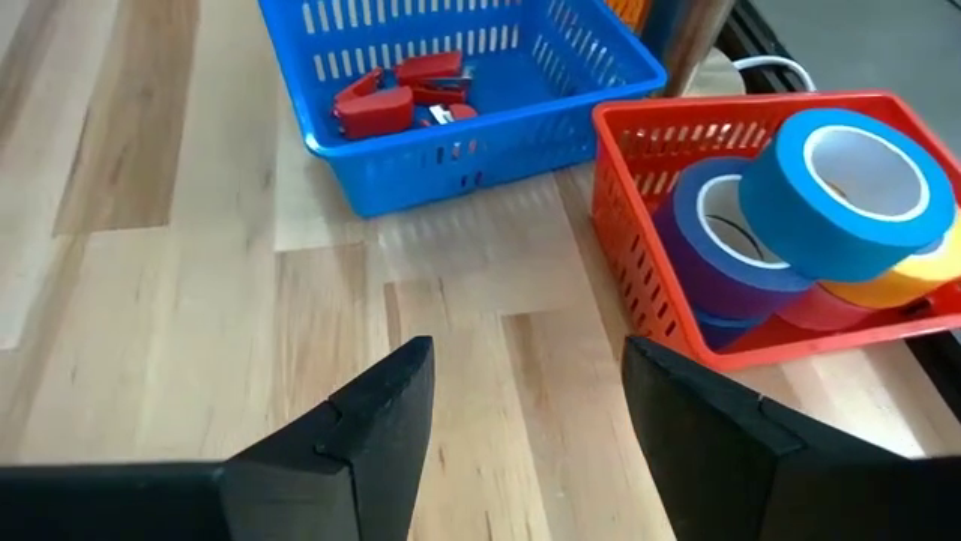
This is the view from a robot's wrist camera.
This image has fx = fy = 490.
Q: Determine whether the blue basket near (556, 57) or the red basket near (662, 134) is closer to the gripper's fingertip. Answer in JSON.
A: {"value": "red basket"}
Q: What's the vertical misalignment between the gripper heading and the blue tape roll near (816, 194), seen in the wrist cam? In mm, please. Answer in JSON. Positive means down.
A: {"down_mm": -24}
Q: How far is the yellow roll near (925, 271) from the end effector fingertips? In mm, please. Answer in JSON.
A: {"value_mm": 166}
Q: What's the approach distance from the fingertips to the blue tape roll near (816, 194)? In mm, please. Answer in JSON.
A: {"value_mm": 59}
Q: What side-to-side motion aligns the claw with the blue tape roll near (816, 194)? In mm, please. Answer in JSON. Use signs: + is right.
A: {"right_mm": 95}
